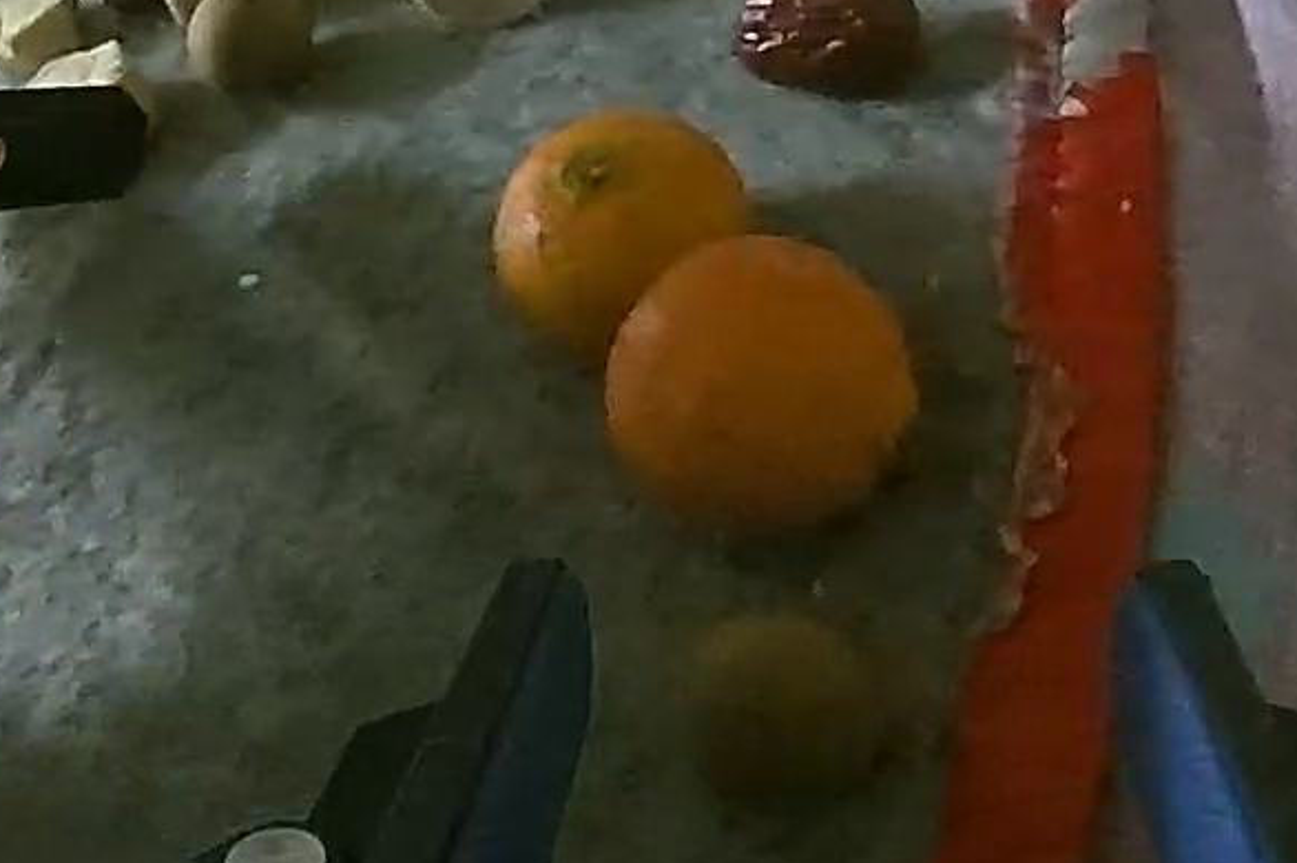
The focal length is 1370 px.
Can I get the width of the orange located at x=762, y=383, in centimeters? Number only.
3.3

